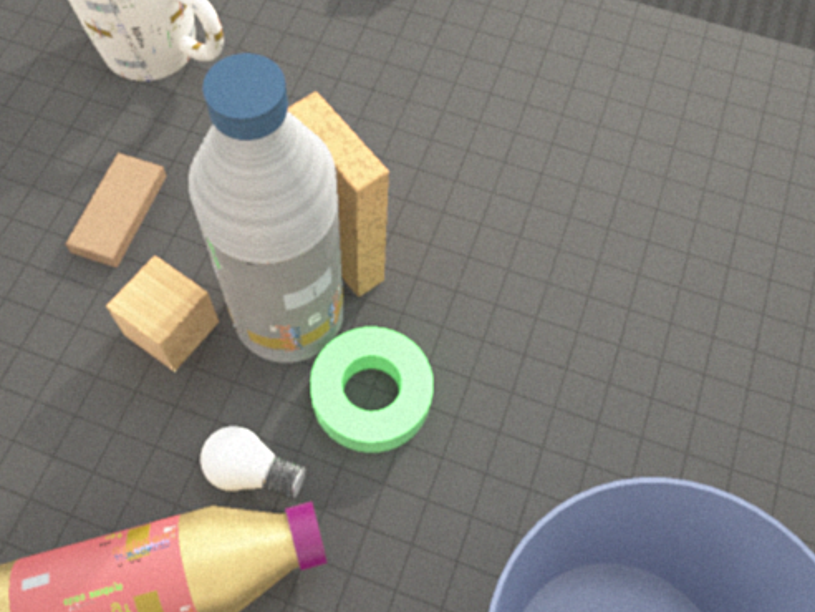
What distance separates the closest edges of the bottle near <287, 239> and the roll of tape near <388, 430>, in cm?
0.6
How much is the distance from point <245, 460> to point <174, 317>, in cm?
8.4
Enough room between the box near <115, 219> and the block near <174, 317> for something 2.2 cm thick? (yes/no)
yes
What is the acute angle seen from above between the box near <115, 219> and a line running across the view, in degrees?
72
